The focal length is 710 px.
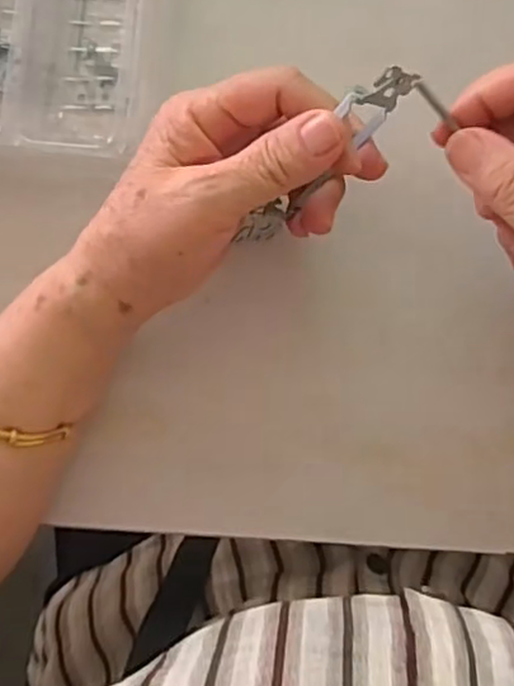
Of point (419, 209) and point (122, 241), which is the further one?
point (419, 209)

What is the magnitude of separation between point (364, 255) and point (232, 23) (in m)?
0.144

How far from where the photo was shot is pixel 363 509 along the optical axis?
1.250 ft

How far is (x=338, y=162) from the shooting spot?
11.08 inches

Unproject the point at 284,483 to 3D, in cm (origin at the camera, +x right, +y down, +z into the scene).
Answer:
(1.5, 6.8, 37.8)

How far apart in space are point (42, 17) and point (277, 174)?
0.161 meters

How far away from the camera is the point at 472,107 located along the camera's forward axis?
0.890ft

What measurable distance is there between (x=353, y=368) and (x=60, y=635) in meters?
0.249

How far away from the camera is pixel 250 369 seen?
367 millimetres

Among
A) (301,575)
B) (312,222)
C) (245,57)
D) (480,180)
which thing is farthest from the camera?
(301,575)

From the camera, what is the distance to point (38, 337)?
31.2cm

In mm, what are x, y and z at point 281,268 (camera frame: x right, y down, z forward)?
(13, -40, 360)

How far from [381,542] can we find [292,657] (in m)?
0.120

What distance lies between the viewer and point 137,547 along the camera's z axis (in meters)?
0.499

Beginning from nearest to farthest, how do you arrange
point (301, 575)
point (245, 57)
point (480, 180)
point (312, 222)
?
point (480, 180), point (312, 222), point (245, 57), point (301, 575)

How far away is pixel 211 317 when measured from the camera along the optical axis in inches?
14.19

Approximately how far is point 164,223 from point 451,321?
0.559 ft

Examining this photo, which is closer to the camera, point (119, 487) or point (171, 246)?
point (171, 246)

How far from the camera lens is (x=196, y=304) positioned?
0.357 metres

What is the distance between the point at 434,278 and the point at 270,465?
12.8 centimetres

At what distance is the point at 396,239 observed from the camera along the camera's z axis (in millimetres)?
365

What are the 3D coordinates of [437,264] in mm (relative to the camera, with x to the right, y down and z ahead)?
(95, -43, 366)

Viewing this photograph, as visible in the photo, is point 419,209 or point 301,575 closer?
point 419,209
